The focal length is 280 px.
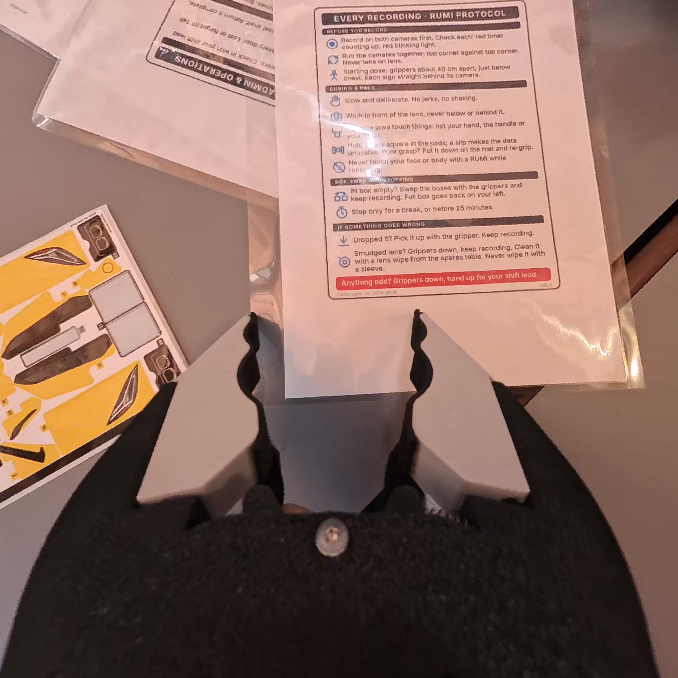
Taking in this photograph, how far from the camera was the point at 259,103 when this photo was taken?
0.165 metres

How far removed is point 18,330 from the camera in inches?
5.94

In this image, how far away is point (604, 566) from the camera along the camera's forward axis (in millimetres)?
50

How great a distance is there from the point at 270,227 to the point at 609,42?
234 millimetres

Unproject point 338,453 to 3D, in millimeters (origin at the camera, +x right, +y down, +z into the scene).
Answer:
(0, 60, 147)

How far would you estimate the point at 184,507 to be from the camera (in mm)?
57

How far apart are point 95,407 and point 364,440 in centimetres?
14.1

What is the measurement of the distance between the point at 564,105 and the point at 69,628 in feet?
0.918

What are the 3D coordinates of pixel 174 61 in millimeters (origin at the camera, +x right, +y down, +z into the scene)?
(-96, -163, 167)

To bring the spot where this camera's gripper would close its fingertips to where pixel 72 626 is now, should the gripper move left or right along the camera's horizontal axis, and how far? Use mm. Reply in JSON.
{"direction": "left", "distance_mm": 40}

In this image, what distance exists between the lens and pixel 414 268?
15.7cm

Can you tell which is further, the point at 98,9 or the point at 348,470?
the point at 98,9

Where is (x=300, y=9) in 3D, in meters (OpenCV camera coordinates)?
(-0.023, -0.198, 0.171)

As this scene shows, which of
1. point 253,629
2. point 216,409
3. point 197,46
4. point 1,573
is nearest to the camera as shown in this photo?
point 253,629

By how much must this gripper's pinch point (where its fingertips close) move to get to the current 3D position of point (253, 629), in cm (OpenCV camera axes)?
(-1.2, 5.5, -11.3)

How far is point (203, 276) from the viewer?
0.156 m

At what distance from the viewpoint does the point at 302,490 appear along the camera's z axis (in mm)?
146

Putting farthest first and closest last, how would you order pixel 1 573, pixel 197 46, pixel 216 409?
pixel 197 46 → pixel 1 573 → pixel 216 409

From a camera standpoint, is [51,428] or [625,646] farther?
[51,428]

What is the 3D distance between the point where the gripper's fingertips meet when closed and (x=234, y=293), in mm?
58

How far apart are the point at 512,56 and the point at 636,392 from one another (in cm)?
20.6

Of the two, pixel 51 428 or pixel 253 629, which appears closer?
pixel 253 629

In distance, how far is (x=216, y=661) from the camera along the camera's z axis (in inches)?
1.48

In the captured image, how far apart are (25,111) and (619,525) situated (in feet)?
1.295

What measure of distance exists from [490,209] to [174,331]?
7.39 inches

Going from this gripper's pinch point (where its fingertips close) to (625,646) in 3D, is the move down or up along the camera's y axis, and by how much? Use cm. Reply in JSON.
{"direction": "down", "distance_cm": 5.9}

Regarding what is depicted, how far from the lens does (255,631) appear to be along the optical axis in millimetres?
40
